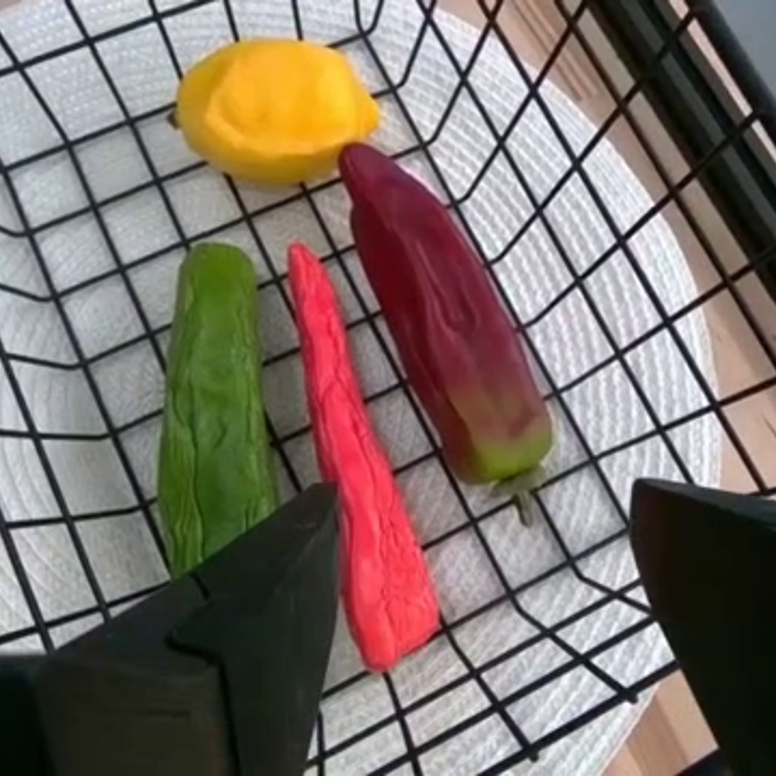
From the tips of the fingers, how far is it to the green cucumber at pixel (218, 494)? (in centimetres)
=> approx. 12.8 cm
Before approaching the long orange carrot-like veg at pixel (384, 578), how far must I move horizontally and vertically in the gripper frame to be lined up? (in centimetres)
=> left 2.4 cm, down 7.8 cm
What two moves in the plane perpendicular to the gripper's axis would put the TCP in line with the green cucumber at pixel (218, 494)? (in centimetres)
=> left 7.4 cm, down 4.9 cm
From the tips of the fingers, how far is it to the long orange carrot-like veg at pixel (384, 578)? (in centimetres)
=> approx. 12.1 cm
